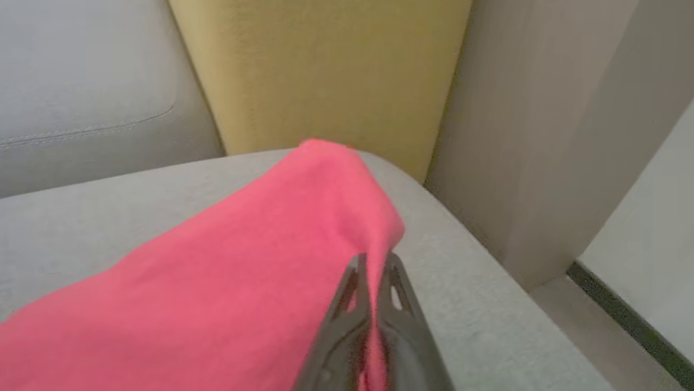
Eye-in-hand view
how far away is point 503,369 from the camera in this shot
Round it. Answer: 7 inches
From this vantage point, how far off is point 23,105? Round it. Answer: 17 inches
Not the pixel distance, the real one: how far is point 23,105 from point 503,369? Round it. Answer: 22 inches
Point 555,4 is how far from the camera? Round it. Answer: 16 inches
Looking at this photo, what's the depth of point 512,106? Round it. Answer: 19 inches
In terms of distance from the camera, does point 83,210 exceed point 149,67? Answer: no
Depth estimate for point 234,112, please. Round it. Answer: 18 inches
